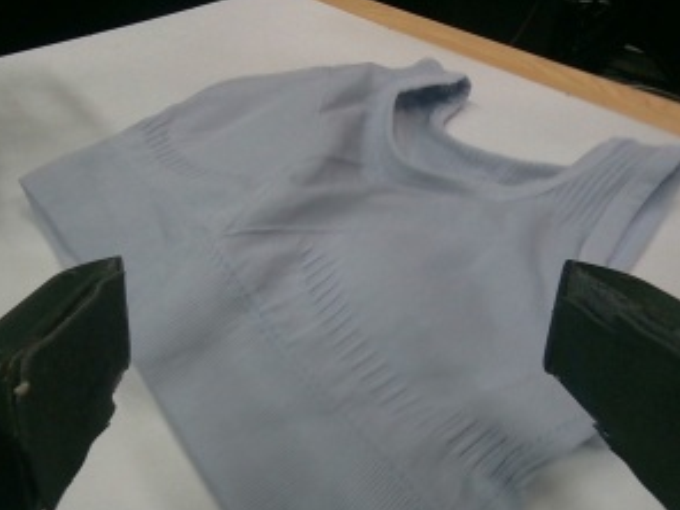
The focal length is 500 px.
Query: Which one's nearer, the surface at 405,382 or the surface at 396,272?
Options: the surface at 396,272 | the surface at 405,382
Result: the surface at 405,382
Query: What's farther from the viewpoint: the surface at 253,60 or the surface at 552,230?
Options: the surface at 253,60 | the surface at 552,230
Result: the surface at 253,60
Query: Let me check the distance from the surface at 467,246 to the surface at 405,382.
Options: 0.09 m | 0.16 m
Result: 0.09 m
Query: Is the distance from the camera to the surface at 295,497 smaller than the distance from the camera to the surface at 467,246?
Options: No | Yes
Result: Yes
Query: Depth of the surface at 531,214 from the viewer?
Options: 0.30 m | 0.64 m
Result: 0.30 m
